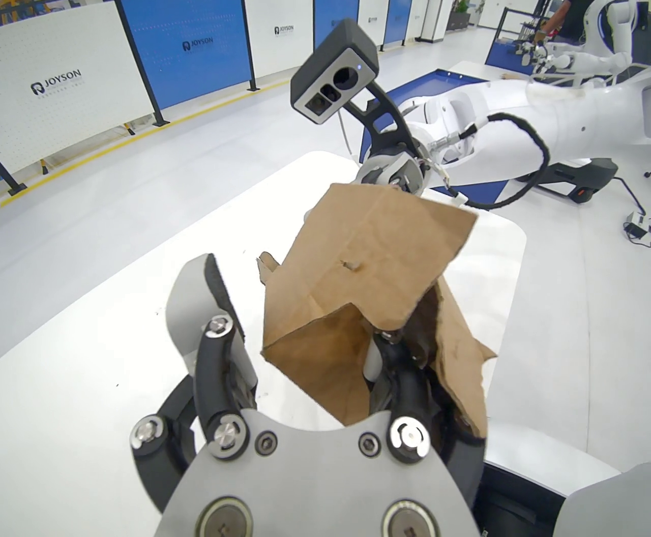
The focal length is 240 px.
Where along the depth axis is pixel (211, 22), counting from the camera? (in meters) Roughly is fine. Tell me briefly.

The distance from the camera to pixel (211, 22) is 2.41 m.

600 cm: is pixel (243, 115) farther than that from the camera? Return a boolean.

false

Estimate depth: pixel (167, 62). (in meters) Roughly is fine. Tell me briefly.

The camera is separated from pixel (167, 62) by 2.31 m.

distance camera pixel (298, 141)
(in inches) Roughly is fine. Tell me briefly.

In camera coordinates, pixel (298, 141) has a depth of 90 in.

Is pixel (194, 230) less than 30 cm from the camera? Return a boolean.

false

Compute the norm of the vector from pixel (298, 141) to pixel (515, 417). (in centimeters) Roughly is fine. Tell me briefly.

The distance separating pixel (298, 141) and pixel (515, 417) is roughly 249 cm.

